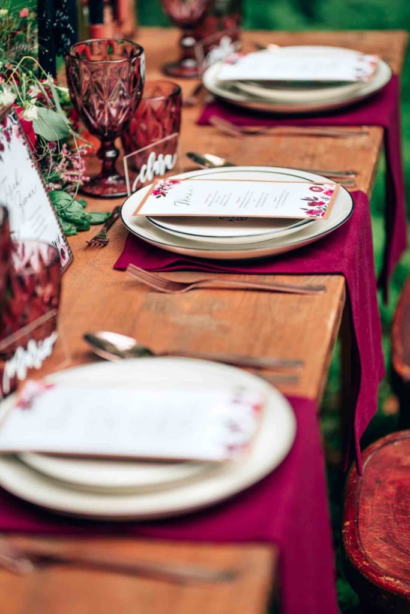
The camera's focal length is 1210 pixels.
What distance is the silver spoon seen at (137, 351) from the camera at? Measure in feet. Leave out the unit.
3.8
For the log: distance between the printed card with floral border seen at (239, 198) and the spot at (86, 493)? Measure in feet. Leave out the unit.
1.5
Answer this for the image: the spot at (86, 493) closer to the camera than the white dinner plate seen at (242, 249)?
Yes.
